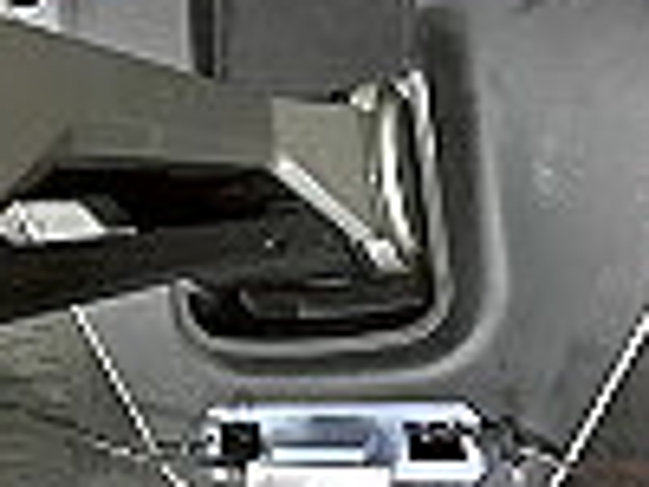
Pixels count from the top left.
Could you estimate how far the spot at (152, 327) is from the camera, in m? Roughly is fine.
0.49 m
Depth to the spot at (120, 16), please. Measure in m. Roughly is fine.
0.52 m
How far from the spot at (528, 204) is the spot at (528, 126), in m? Roughly is fine.
0.05 m
What distance separates the spot at (120, 16) from the spot at (107, 3), in m? Roughly is fine.
0.02 m
